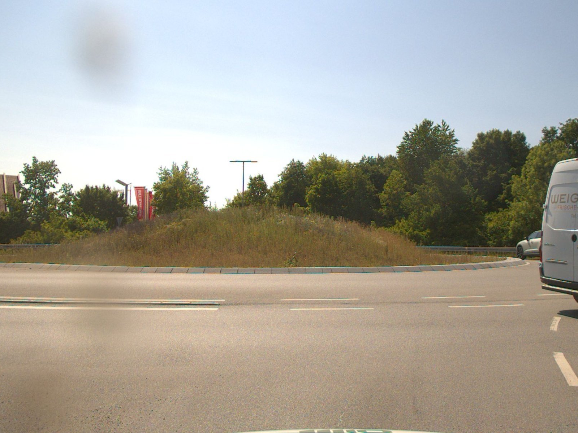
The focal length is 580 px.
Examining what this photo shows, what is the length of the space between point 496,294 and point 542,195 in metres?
2.89

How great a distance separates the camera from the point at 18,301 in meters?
11.1

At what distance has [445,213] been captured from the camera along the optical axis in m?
52.6

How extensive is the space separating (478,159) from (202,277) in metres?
58.0

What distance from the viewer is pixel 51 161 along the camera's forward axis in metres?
62.4

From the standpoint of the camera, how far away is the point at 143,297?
467 inches

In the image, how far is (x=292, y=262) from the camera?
68.3 feet

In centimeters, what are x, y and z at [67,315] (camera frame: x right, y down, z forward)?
(-353, 151, 948)

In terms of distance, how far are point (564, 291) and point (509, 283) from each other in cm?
552

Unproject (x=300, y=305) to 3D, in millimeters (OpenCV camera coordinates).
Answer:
(201, 1531, 10520)

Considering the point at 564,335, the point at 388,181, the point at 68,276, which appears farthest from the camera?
the point at 388,181

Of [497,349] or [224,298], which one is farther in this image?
[224,298]

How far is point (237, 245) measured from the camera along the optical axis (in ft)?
81.1

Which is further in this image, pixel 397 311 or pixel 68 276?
pixel 68 276

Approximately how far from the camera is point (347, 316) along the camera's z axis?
364 inches

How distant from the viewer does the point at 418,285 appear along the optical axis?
46.1 feet

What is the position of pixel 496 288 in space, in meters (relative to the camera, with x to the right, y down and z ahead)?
(4.88, 1.62, 13.56)

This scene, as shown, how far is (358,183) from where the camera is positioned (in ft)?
230

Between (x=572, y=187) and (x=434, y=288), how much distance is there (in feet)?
15.4

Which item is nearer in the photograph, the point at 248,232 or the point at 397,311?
the point at 397,311

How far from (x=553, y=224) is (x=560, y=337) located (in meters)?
2.81

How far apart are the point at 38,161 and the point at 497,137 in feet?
167

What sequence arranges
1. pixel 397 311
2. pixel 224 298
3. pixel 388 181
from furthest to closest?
1. pixel 388 181
2. pixel 224 298
3. pixel 397 311
